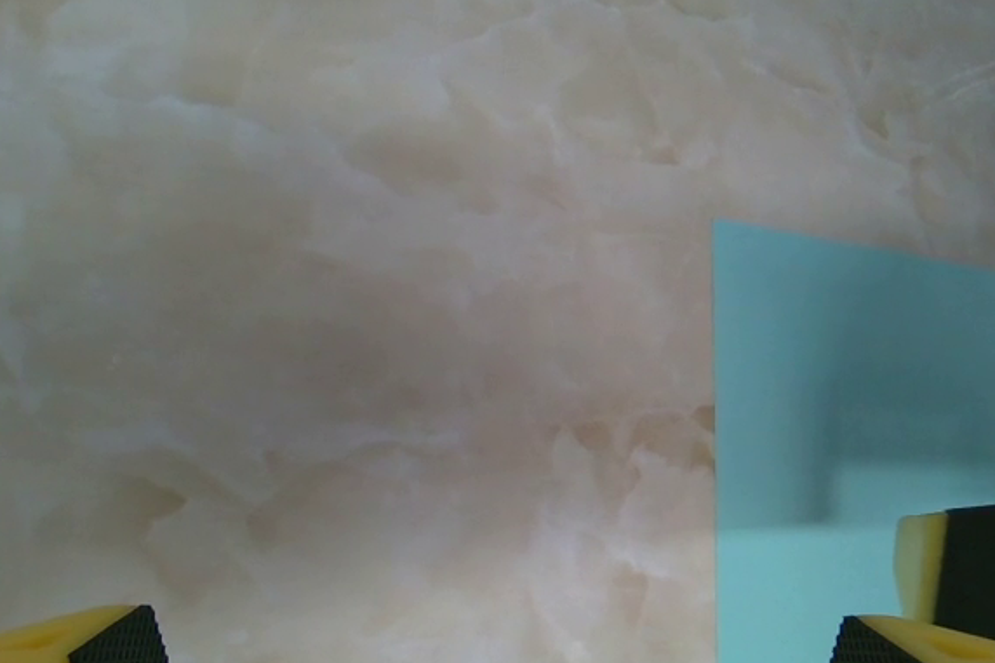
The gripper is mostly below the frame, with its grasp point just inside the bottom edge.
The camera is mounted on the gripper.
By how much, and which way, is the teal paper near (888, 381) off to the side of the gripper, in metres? Close to 0.120 metres right.
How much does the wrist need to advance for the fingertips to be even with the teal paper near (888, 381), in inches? 4.7 inches forward.
